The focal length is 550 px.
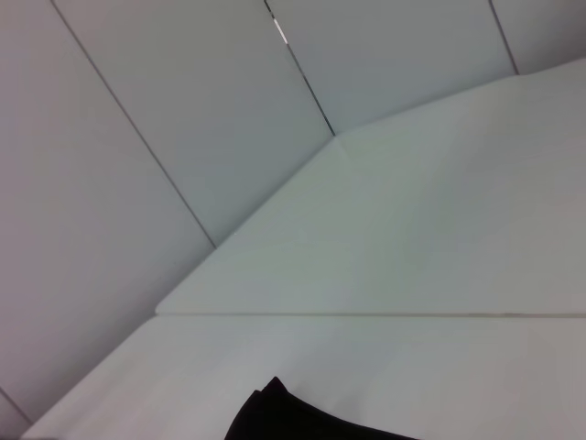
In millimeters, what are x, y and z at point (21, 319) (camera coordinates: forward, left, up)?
(800, 395, -140)

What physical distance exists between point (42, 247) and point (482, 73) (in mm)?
759

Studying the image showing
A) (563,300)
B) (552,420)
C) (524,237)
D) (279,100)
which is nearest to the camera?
(552,420)

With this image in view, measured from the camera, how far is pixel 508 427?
349 mm

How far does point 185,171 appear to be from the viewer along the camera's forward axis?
96.8 cm

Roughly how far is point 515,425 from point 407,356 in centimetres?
12.0

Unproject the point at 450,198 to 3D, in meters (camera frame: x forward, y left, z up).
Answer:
(0.665, -0.181, 0.028)

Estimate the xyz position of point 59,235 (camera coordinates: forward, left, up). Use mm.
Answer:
(835, 357, -20)

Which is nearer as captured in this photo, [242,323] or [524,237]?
[524,237]

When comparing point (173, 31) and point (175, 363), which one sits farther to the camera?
point (173, 31)

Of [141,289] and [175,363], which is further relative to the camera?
[141,289]

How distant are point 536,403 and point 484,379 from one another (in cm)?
4.4

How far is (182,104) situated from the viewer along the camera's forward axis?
0.966m

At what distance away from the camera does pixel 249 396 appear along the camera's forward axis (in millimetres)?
524

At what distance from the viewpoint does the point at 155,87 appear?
93.5 centimetres

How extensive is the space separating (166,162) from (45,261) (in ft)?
0.818

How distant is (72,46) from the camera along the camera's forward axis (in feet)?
2.787

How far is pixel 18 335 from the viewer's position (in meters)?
0.797

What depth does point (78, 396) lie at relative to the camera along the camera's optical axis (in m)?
0.738

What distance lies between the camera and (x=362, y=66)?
1.062 metres

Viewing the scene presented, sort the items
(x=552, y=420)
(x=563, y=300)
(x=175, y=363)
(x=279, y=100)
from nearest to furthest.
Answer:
(x=552, y=420) → (x=563, y=300) → (x=175, y=363) → (x=279, y=100)

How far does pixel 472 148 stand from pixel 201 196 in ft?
1.542

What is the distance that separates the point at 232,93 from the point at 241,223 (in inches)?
9.47
